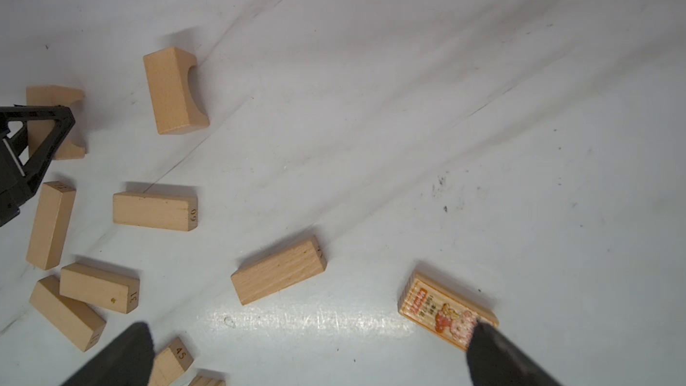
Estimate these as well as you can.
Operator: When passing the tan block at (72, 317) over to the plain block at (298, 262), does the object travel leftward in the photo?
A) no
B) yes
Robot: A)
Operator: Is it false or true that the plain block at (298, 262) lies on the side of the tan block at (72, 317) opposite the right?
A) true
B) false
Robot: B)
